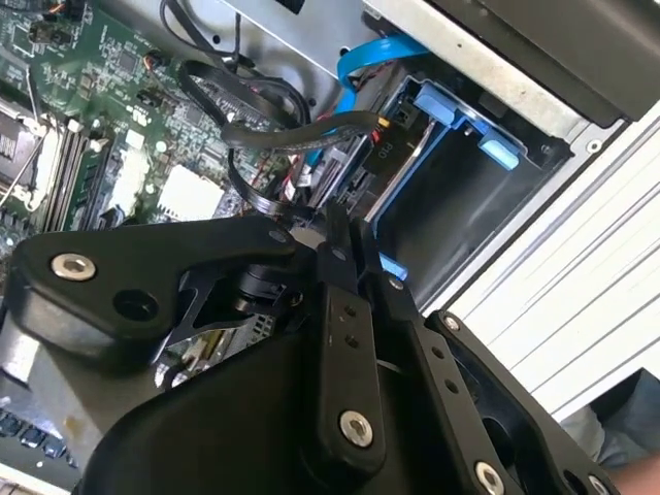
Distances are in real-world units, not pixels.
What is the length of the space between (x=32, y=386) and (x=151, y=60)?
277mm

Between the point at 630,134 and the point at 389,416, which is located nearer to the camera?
the point at 389,416

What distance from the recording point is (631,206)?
31.5cm

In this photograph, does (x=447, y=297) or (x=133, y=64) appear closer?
(x=447, y=297)

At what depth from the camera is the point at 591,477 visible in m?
0.079

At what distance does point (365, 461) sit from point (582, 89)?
0.140 metres

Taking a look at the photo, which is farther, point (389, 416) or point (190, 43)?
point (190, 43)

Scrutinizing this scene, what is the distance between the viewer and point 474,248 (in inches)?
7.34

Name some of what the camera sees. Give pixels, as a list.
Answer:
- black cable (279,135)

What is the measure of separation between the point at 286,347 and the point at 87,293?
0.127 ft

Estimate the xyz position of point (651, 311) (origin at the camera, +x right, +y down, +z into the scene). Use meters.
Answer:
(0.284, 0.058, 0.356)

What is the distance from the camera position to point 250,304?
11.2cm

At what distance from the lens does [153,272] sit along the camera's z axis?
0.081 m

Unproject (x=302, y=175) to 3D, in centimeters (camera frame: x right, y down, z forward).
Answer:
(-1.7, -4.5, 26.5)

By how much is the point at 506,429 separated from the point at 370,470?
0.160 ft

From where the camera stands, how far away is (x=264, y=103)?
11.79 inches

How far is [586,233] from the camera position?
1.084 feet

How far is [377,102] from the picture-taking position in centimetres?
17.4
